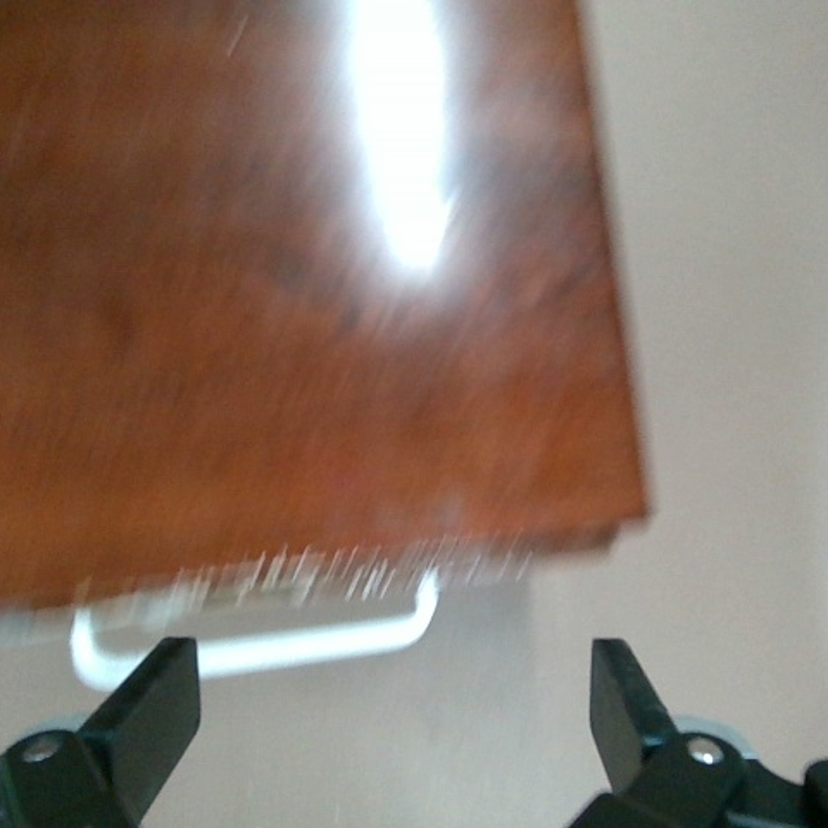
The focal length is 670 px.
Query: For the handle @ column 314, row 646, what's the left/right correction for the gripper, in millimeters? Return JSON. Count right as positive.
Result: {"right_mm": -74}
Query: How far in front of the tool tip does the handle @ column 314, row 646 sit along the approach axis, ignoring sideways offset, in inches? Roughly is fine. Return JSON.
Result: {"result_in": 11}
